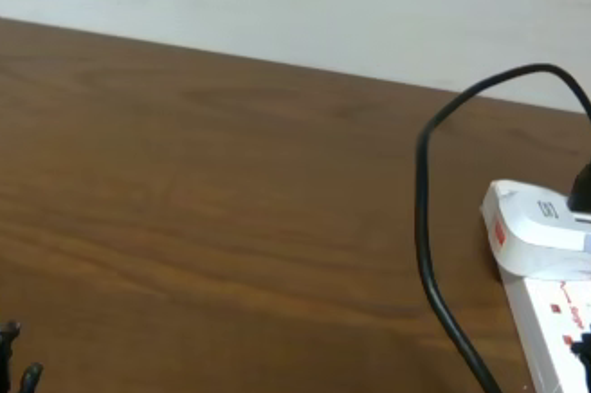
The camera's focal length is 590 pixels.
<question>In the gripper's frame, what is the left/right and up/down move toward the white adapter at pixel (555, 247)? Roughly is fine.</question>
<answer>right by 15 centimetres; down by 11 centimetres</answer>
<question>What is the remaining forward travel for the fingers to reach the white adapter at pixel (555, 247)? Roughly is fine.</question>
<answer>20 centimetres</answer>
